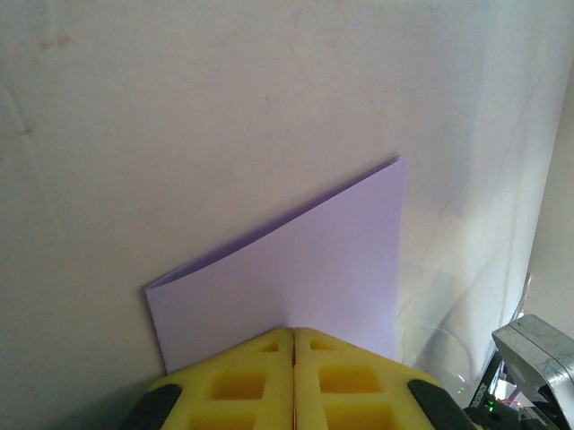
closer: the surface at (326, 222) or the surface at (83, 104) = the surface at (83, 104)
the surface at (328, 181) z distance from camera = 96 mm
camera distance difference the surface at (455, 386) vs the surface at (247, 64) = 232 mm
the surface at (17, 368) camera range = 49 mm
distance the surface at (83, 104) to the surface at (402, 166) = 106 mm
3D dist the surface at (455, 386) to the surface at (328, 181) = 290 mm
